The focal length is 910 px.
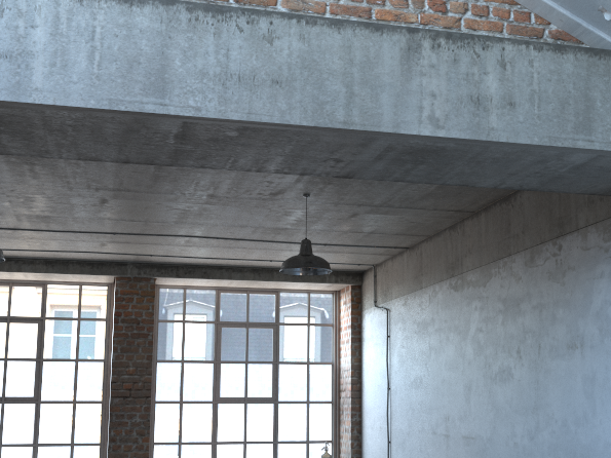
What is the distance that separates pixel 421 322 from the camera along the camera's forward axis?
11015 millimetres

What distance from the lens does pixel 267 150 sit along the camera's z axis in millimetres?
5665

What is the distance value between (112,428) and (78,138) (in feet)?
26.2

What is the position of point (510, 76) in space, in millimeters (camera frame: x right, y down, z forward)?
(1252, -930, 5510)

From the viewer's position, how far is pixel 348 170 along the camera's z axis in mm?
6126

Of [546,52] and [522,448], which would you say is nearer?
[546,52]

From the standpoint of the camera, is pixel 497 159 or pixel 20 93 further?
pixel 497 159

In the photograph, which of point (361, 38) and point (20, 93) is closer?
point (20, 93)

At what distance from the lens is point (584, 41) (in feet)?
18.9

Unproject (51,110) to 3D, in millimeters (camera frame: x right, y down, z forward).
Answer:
(-1354, -634, 4971)

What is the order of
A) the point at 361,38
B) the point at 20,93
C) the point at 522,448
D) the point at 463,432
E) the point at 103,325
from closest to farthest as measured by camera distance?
the point at 20,93, the point at 361,38, the point at 522,448, the point at 463,432, the point at 103,325

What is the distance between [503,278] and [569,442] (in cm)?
192

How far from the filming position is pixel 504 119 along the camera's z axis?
5.44 metres

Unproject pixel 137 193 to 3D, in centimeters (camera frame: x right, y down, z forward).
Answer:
(-162, -34, 888)

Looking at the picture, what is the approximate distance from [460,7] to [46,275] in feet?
29.1

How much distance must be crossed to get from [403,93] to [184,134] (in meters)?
1.30

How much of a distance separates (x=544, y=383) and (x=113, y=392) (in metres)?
6.88

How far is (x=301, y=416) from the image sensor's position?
13994 millimetres

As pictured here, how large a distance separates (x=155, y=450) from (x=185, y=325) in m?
1.89

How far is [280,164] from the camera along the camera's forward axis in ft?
19.7

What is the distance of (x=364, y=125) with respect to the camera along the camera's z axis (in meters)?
5.24

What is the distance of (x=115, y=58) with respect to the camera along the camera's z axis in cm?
500

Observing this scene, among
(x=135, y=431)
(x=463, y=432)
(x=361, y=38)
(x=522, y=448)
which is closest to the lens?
(x=361, y=38)
